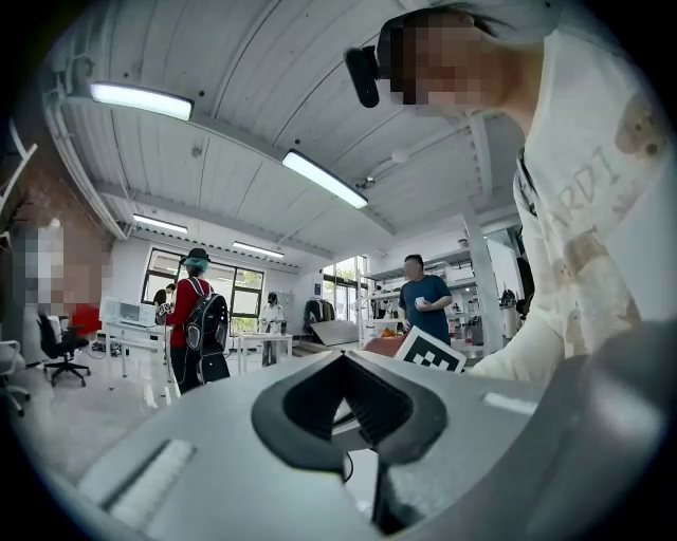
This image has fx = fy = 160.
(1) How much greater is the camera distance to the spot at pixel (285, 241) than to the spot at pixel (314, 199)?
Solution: ~1.18 m
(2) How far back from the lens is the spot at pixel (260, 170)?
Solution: ~1.82 m
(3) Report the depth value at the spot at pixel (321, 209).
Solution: ~2.73 m
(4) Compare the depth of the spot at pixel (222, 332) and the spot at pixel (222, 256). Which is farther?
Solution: the spot at pixel (222, 256)
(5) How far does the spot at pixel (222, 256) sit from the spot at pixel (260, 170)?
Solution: ~3.42 m
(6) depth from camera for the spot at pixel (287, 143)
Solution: ~1.49 m
